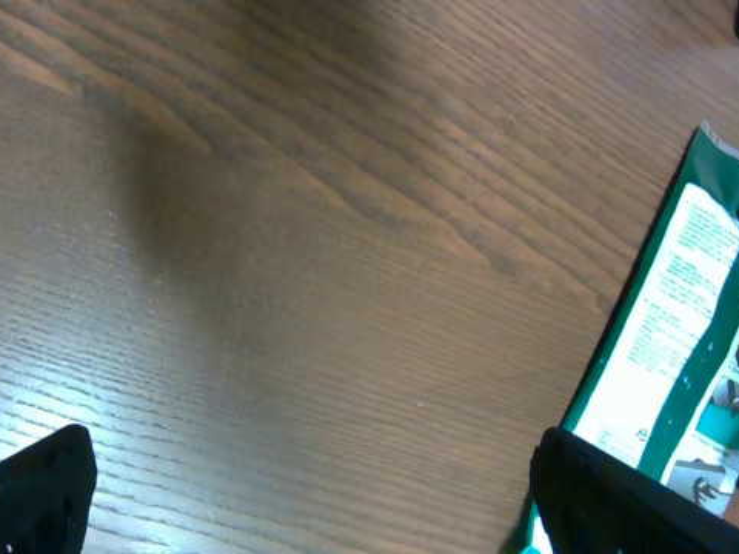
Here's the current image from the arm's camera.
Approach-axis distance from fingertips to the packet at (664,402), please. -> 17.8 centimeters.
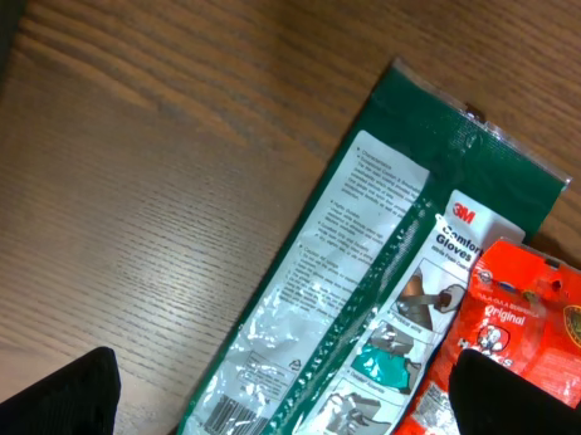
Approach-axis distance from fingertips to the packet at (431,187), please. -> 16.5 centimeters.
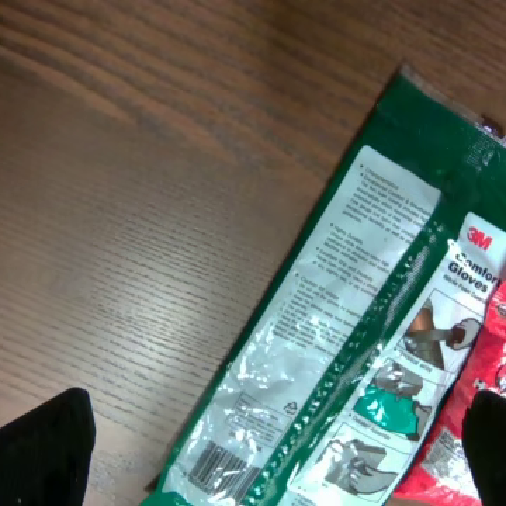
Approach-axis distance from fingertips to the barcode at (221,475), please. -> 12.0 centimeters.
